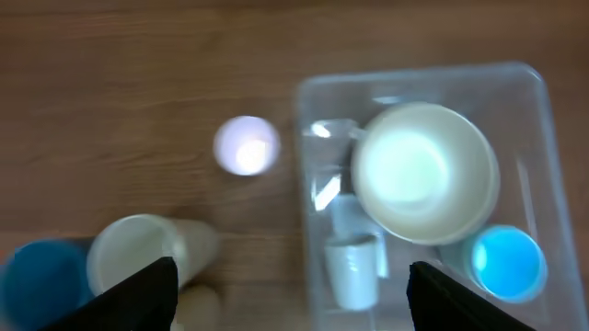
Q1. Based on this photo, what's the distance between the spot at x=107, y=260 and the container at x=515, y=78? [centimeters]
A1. 48.7 cm

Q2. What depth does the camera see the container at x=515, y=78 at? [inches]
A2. 13.3 in

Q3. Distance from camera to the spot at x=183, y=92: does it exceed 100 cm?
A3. No

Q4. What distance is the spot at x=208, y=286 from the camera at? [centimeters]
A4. 44.4 cm

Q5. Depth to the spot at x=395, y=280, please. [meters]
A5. 0.435 m

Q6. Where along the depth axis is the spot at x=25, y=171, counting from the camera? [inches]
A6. 18.8 in

